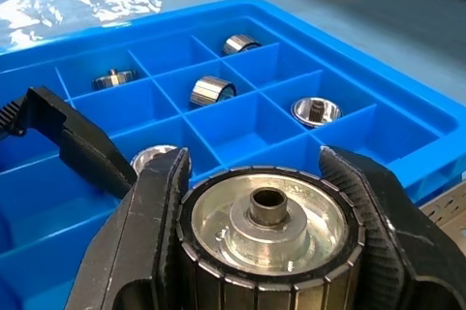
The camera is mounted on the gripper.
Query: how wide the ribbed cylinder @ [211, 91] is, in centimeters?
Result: 2.7 cm or so.
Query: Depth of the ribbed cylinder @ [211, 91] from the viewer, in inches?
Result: Somewhere near 9.7 in.
